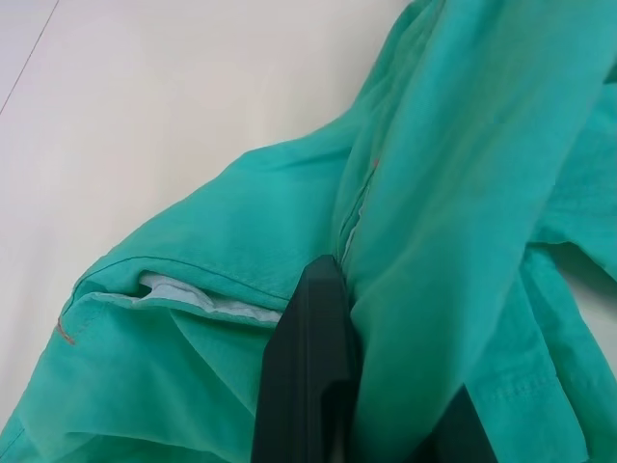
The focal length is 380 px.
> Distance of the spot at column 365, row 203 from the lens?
9.1cm
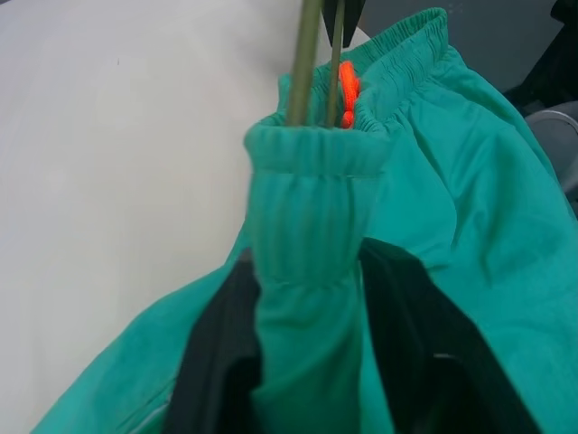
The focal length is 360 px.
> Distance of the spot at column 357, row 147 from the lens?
6.3cm
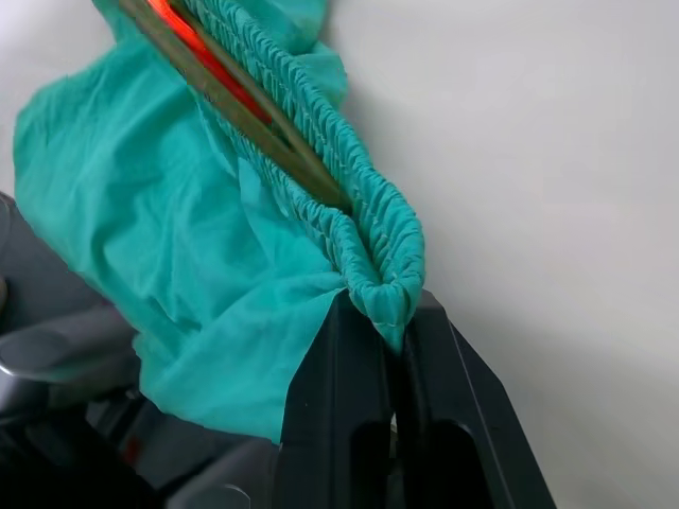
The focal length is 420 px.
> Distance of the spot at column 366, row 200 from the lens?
8.6cm
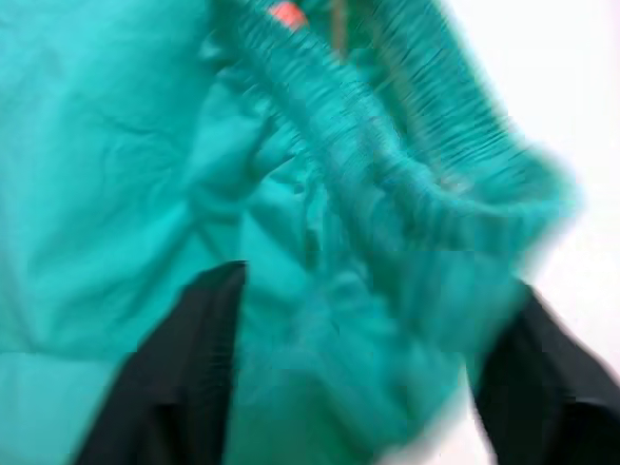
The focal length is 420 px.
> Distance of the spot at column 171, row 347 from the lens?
6.8cm
